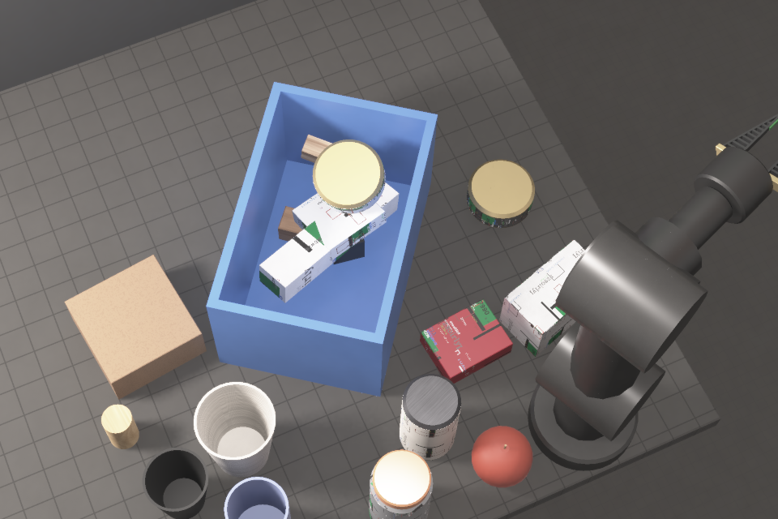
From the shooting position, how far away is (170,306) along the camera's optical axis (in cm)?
166.6

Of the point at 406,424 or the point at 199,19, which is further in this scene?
the point at 199,19

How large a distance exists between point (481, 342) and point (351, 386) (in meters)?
0.17

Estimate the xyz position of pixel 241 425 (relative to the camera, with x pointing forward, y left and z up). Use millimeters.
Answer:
(1656, 175, -196)

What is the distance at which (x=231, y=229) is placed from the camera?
1586mm

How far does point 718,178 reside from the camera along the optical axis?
1448mm

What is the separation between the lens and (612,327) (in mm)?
1287

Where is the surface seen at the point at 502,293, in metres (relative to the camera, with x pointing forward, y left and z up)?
(1.745, -0.142, -0.043)

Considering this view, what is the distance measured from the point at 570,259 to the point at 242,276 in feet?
1.30

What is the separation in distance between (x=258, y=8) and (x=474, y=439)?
0.68m

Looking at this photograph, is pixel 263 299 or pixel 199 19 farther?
pixel 199 19

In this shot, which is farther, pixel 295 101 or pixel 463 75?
pixel 463 75

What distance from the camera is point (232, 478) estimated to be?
1637 mm

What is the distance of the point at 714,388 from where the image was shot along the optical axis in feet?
7.83

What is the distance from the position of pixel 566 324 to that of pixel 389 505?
0.35 metres

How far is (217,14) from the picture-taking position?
1915mm

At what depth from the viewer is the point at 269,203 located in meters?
1.75
